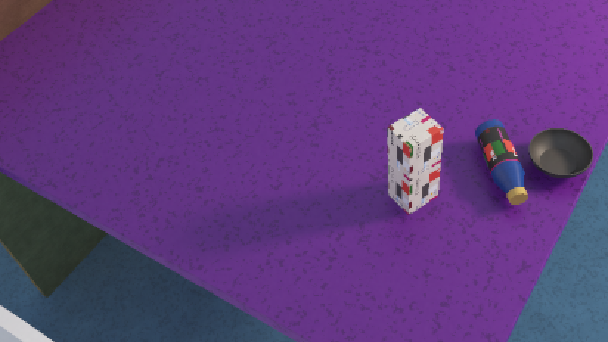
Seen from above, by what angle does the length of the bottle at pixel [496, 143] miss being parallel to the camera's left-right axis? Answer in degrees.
81
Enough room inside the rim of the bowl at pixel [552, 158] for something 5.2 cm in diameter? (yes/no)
yes
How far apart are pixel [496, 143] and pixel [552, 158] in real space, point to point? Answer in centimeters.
10.6
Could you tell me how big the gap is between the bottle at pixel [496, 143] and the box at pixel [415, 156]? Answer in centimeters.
8.9
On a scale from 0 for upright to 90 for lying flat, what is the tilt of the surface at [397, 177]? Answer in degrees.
0
